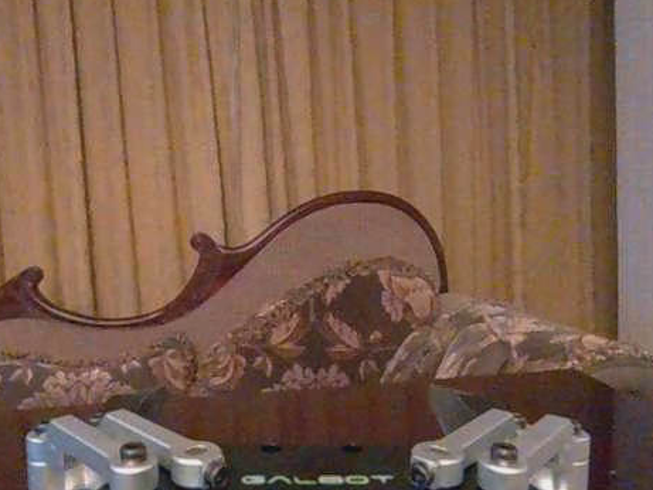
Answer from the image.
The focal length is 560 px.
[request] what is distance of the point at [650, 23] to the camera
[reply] Somewhere near 197.8 centimeters.
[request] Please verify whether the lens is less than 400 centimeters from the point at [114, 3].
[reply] yep
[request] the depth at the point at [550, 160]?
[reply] Estimated at 256.0 centimeters.
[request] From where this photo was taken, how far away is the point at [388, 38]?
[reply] About 242.0 centimeters.
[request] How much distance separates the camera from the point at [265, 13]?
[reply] 232.2 centimeters, roughly.
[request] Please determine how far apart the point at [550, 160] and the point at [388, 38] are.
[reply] About 89.1 centimeters apart.
